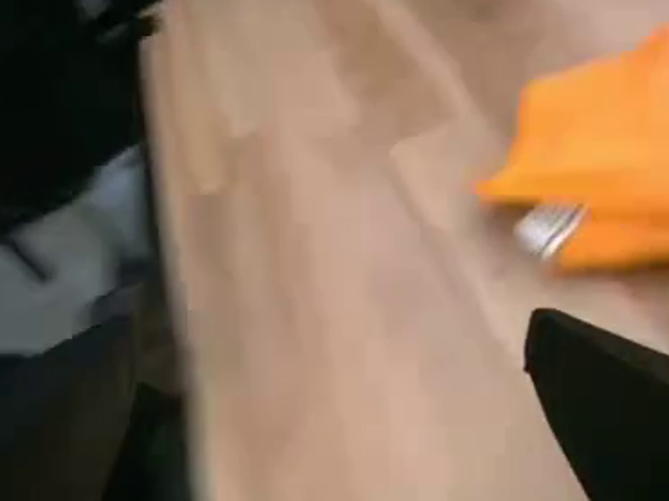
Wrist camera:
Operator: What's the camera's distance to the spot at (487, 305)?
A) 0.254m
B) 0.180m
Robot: A)
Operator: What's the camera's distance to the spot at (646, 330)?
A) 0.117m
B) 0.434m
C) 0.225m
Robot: C)
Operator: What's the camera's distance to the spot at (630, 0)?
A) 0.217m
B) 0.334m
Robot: B)
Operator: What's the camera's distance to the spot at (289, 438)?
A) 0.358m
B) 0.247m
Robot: B)
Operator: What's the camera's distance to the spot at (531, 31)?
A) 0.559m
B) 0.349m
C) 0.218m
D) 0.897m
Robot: B)
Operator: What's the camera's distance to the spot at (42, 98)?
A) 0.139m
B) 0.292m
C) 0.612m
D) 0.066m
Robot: C)
